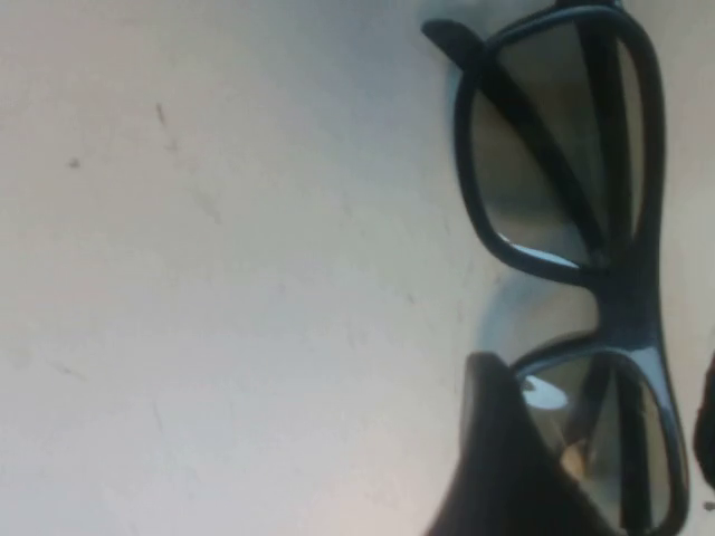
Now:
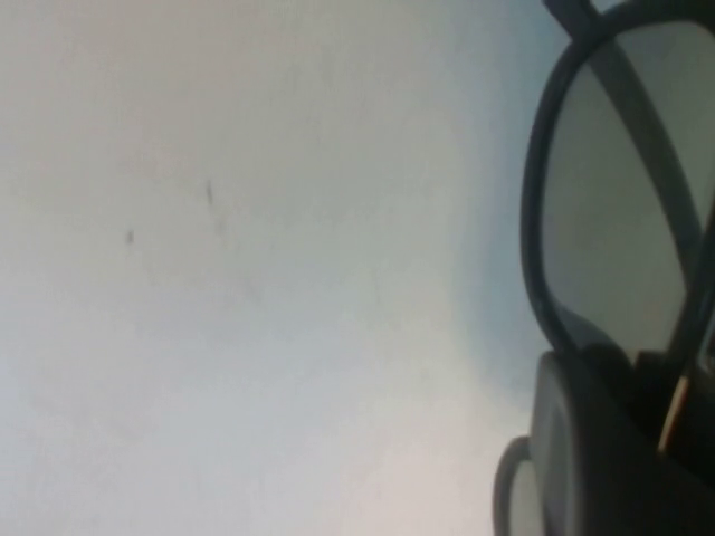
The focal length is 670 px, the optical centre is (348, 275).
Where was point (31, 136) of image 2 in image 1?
out of view
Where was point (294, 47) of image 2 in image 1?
out of view
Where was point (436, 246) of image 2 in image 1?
[396, 143]
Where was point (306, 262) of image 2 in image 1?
[263, 172]
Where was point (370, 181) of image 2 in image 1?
[323, 76]
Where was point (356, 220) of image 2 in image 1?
[313, 121]
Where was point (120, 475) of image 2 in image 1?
[71, 439]
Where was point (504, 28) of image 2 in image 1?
out of view
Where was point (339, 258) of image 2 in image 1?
[297, 164]
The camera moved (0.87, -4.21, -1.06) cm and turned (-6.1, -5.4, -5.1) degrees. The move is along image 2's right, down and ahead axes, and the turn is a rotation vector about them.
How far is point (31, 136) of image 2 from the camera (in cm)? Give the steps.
In image 1: out of view, so can't triangulate
Estimated depth ~ 17.0 cm
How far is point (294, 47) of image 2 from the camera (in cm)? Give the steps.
In image 1: out of view, so can't triangulate
Estimated depth ~ 15.9 cm
